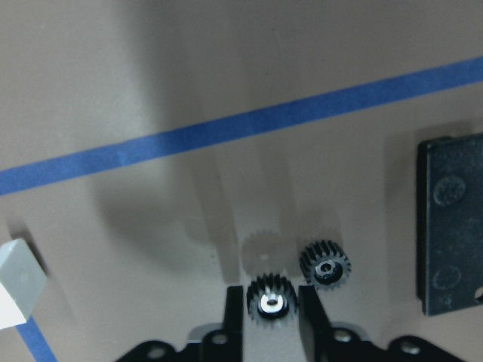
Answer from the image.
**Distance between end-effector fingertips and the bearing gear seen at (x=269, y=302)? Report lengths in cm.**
Something like 0.2 centimeters.

